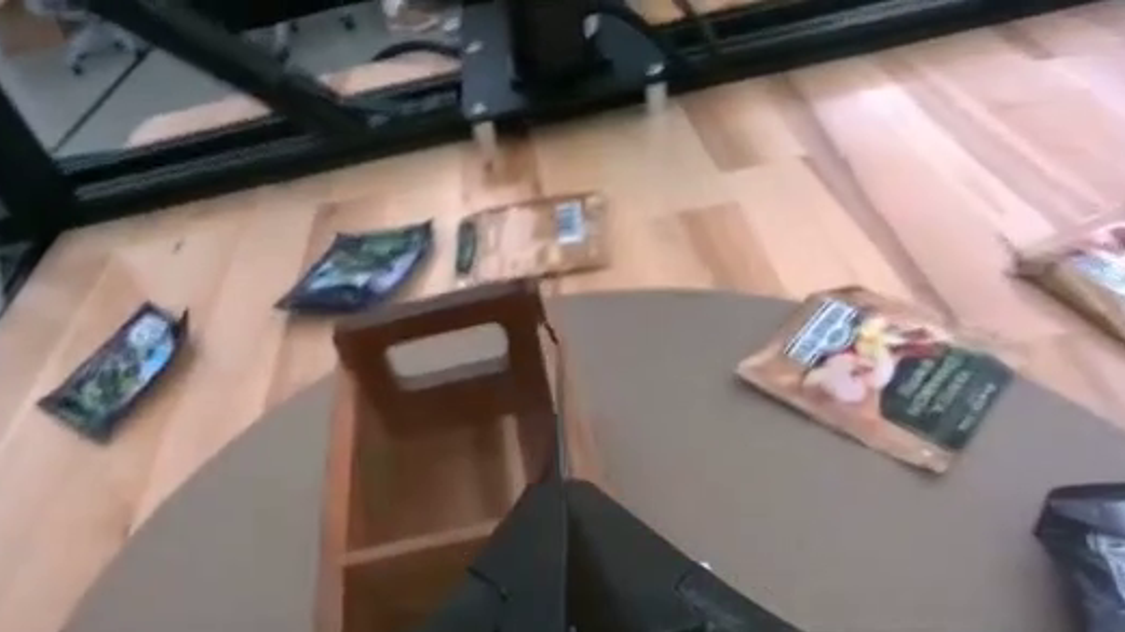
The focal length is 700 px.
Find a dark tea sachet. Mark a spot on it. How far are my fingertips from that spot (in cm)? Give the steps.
Where the fingertips would meet: at (560, 511), depth ≈ 10.9 cm
Dark tea sachet: at (113, 380), depth ≈ 33.6 cm
Forward = object depth - fingertip depth = 33.6 - 10.9 = 22.7 cm
Right of the fingertips ≈ -19.4 cm
Down from the fingertips ≈ -2.4 cm
Distance = √(forward² + right² + down²) = √(22.7² + (-19.4)² + (-2.4)²) = 30.0 cm
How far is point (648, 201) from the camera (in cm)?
36.1
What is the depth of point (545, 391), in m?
0.254
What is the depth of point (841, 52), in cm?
42.7
